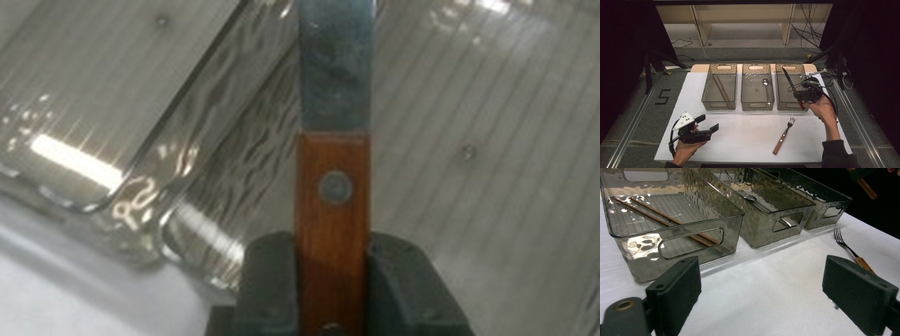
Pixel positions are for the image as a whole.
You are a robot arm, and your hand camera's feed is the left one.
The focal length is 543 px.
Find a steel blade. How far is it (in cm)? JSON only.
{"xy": [335, 25], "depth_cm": 8.8}
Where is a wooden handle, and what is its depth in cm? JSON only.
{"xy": [332, 315], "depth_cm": 8.7}
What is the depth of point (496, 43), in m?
0.286
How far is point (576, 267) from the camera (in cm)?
24.2
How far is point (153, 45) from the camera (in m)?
0.296
